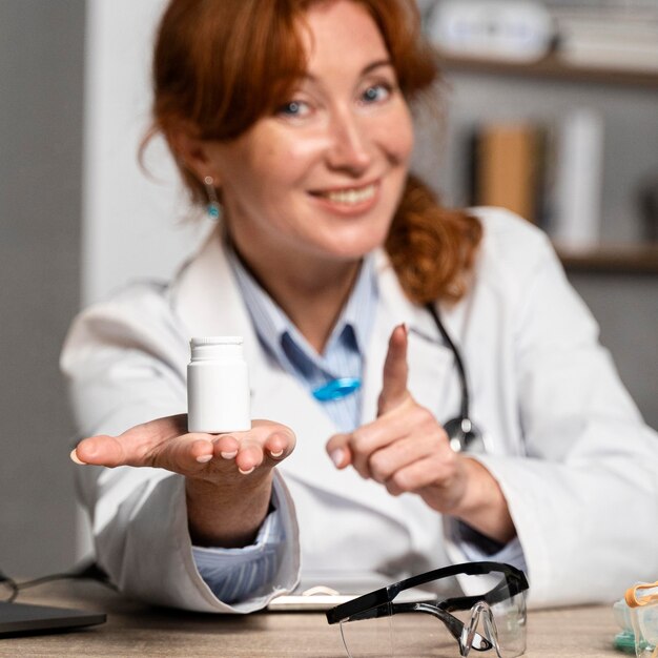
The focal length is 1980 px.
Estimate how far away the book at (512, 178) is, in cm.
377.4
